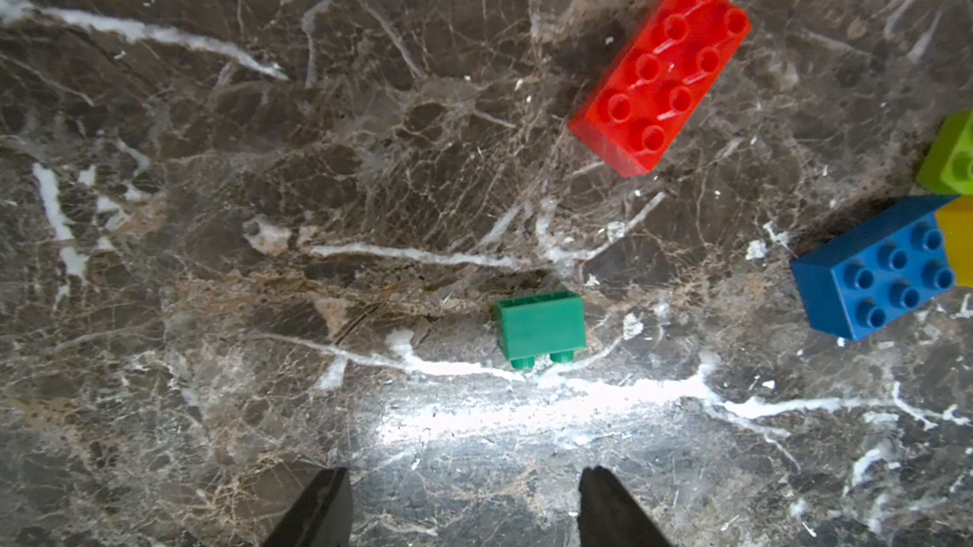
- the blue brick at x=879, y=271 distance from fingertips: 18.5 cm
